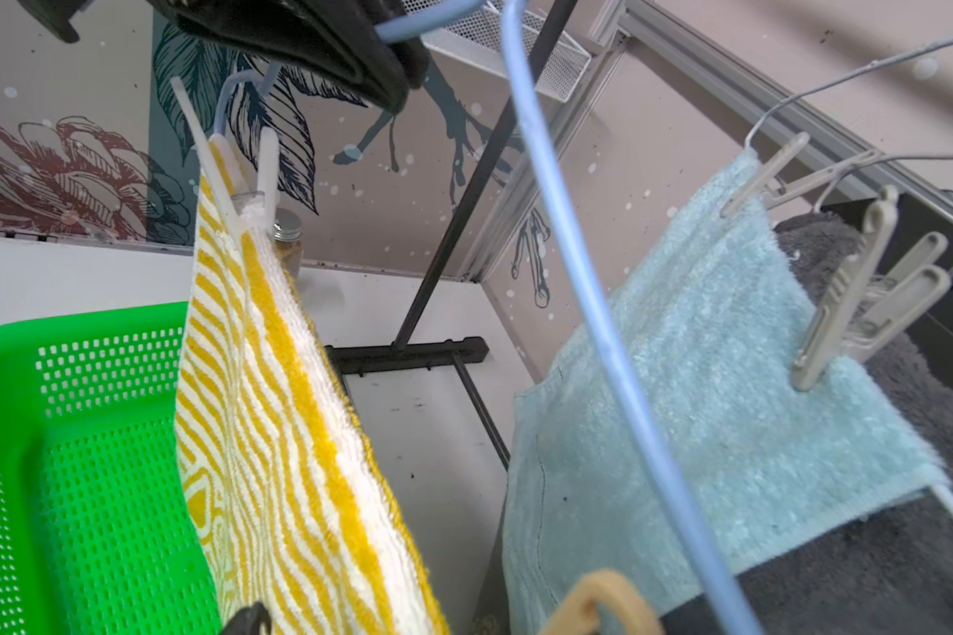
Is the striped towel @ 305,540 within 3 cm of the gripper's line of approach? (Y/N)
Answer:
N.
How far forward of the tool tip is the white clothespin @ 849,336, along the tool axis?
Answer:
11.4 cm.
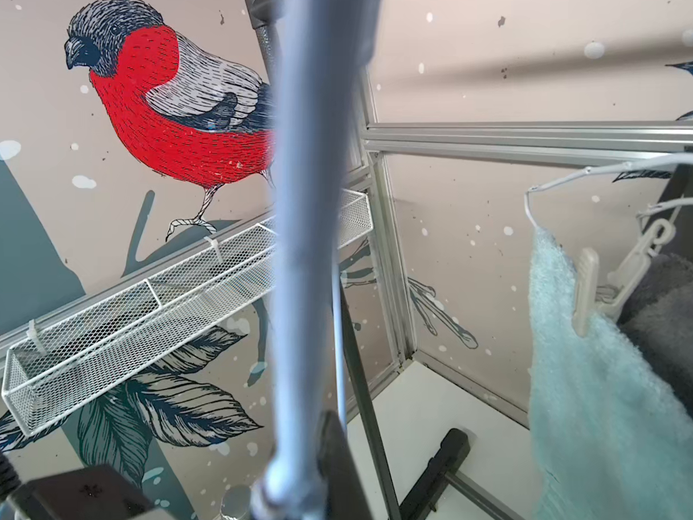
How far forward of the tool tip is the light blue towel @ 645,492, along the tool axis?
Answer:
5.1 cm.
